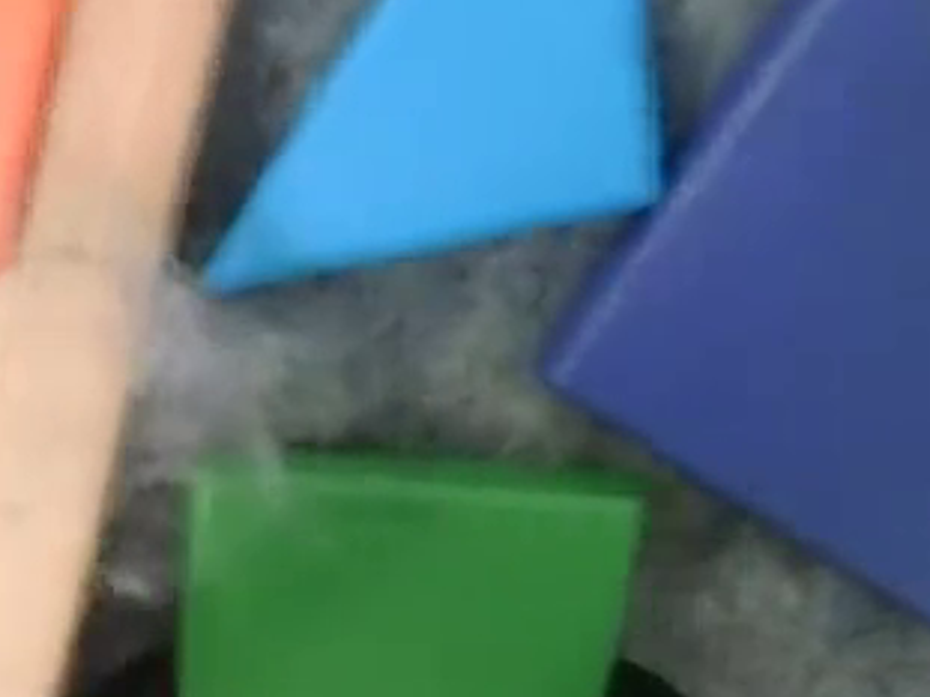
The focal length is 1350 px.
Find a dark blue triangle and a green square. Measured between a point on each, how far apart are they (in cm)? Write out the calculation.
Dark blue triangle: at (829, 342), depth ≈ 10.0 cm
Green square: at (411, 662), depth ≈ 11.0 cm
Difference in the image plane ≈ 3.9 cm
Depth difference = 11.0 − 10.0 = 1.0 cm
Total distance = √(difference in the image plane² + depth difference²) = √(3.9² + 1.0²) = 4.0 cm
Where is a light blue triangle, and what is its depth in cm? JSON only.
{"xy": [485, 58], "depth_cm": 9.3}
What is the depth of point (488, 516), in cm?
10.5
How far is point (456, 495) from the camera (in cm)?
10.4
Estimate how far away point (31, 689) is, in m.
0.108
